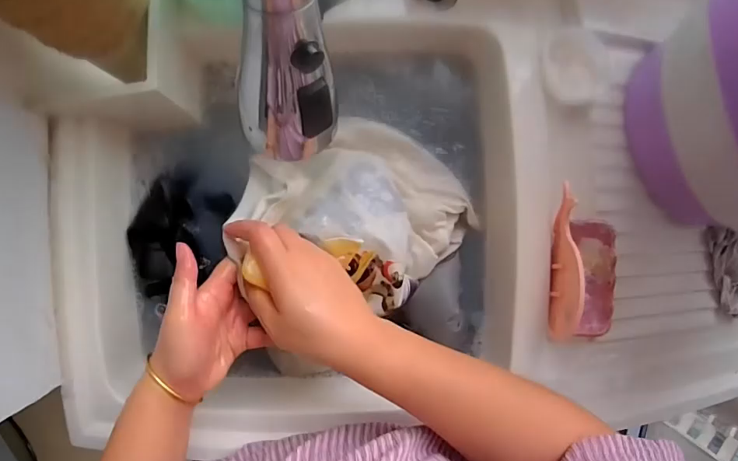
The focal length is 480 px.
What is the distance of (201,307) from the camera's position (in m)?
0.381

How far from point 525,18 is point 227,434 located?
22.86 inches

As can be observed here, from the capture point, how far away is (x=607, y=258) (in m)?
0.501

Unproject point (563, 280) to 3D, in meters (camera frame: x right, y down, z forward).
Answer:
(0.211, 0.051, 0.482)

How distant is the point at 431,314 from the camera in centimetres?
54.5

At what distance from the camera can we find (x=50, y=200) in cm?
43.4

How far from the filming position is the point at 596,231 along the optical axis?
0.497 metres

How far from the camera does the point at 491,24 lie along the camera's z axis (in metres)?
0.502

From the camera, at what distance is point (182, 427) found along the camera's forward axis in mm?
368

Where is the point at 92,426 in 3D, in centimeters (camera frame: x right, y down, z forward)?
(-31.3, 23.2, 45.5)

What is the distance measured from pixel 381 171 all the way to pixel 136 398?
1.115 ft

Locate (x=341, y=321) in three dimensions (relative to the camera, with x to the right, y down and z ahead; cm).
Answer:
(-2.1, 7.3, 37.8)

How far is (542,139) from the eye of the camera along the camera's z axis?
50.0cm

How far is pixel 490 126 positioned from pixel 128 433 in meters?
0.489

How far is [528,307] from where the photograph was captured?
0.505m

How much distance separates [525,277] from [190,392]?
0.359 metres
